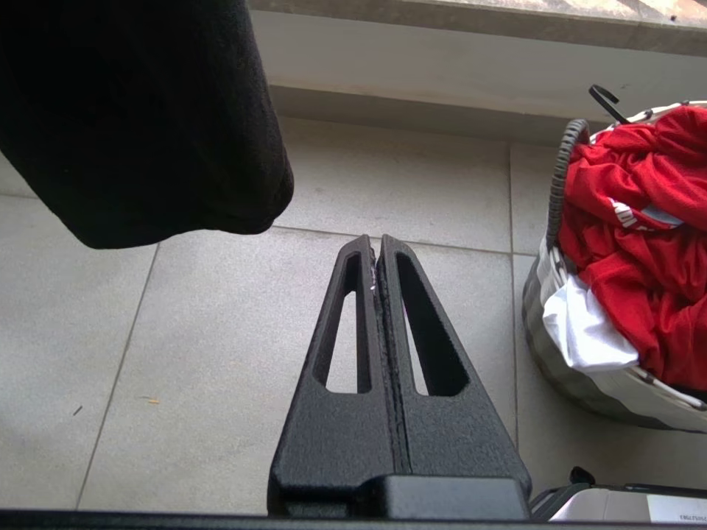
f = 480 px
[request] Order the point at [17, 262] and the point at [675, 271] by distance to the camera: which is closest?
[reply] the point at [675, 271]
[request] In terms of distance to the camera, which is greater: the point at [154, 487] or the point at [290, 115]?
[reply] the point at [290, 115]
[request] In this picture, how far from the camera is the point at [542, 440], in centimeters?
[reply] 69.0 centimetres
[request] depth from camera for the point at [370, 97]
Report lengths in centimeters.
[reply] 84.2 centimetres
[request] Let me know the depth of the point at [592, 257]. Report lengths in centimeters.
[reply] 43.2 centimetres
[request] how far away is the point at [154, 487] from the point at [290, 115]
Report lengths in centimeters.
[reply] 66.1 centimetres
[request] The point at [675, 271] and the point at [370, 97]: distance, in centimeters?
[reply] 58.7 centimetres
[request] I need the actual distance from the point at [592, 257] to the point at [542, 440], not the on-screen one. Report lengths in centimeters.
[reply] 36.8 centimetres
